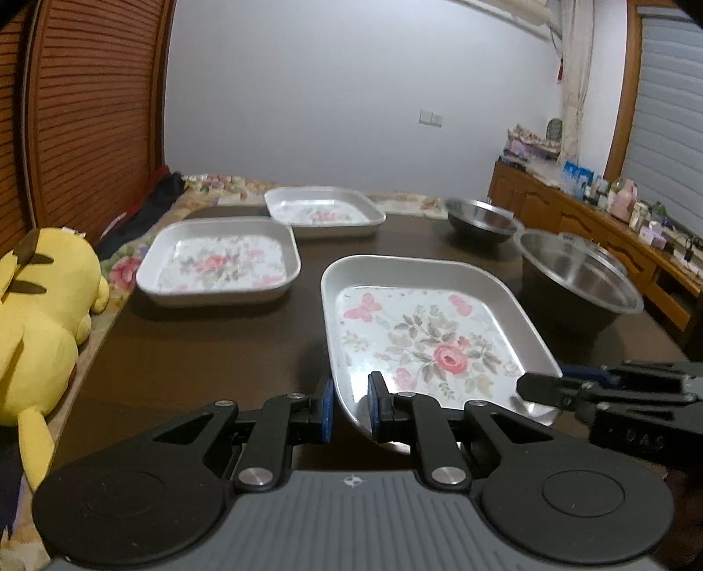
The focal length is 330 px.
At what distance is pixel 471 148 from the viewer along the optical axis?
6.451 feet

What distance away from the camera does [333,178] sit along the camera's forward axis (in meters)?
1.990

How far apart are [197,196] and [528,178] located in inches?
70.86

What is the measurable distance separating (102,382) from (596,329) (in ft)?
1.359

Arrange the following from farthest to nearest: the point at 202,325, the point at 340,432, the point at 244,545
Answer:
the point at 202,325
the point at 340,432
the point at 244,545

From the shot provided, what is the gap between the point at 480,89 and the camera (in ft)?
5.626

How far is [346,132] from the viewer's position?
5.990ft

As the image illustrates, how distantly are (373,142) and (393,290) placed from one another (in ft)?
6.405

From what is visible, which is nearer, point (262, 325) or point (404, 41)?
point (262, 325)

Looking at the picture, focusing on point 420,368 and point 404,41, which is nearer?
point 420,368

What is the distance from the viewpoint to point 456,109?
5.896 feet

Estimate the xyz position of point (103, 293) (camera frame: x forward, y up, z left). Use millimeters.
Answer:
(503, 23, 496)

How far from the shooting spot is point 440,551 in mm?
41

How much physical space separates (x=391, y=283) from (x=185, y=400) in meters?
0.154

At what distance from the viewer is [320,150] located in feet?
6.125

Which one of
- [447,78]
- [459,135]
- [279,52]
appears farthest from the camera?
[459,135]

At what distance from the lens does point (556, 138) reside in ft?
5.799

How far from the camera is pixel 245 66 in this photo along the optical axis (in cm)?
146.6

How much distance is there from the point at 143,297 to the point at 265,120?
1.871m

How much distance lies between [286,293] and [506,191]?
211.4 centimetres

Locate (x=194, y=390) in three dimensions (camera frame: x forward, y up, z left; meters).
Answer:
(0.172, -0.050, 0.095)

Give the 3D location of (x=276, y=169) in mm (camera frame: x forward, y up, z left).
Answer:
(1890, 854, 500)

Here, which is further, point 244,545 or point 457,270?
point 457,270
